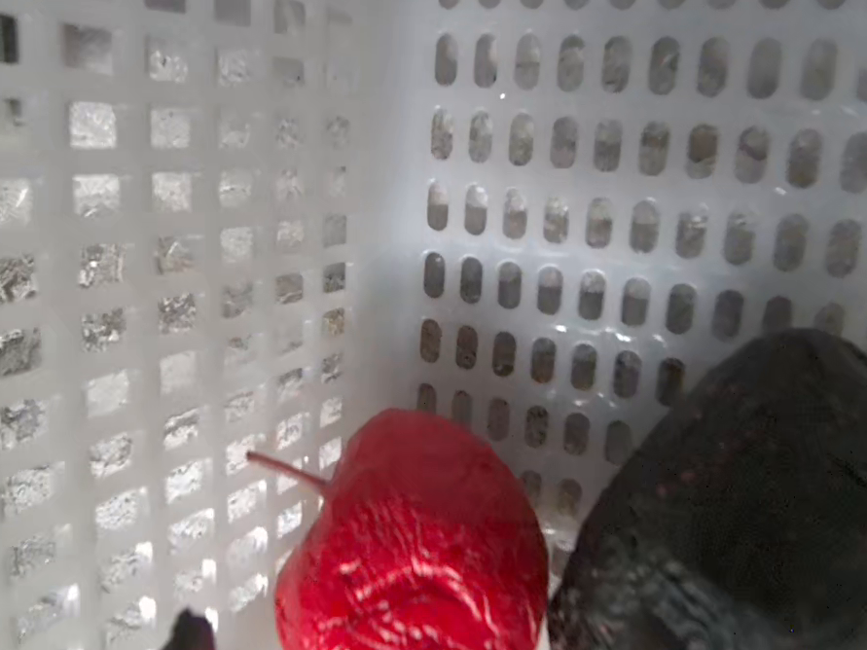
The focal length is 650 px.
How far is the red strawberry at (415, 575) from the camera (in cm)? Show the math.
True span ≈ 5.3 cm
Edge pixels: (275, 598), (547, 555)
Span in the image = √((547 - 275)² + (598 - 555)²) = 275 px
Distance from the camera = focal length · true span / span in the image = 650 · 5.3 / 275 = 12.5 cm
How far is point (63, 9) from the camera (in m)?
0.094
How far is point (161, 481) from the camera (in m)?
0.121
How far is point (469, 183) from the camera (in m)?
0.155
